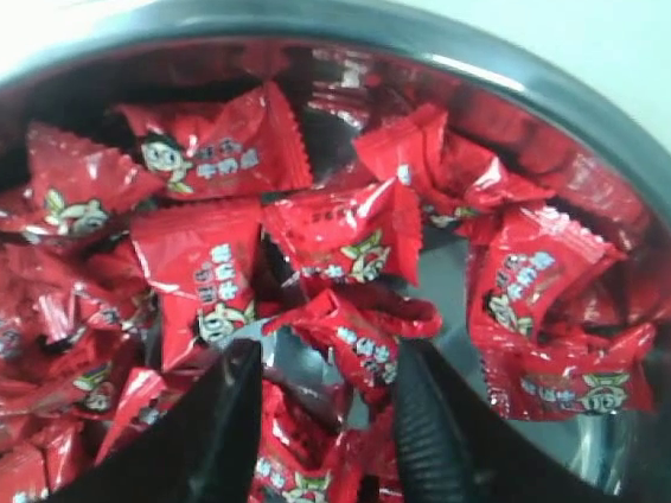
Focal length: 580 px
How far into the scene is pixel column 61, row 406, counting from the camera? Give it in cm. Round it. About 13cm.
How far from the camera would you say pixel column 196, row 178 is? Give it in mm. About 126mm.
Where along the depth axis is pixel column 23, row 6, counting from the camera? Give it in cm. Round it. About 13cm.
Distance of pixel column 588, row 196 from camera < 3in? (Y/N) N.
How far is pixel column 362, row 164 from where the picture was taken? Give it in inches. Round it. About 5in.
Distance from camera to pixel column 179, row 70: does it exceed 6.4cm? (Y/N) Y.
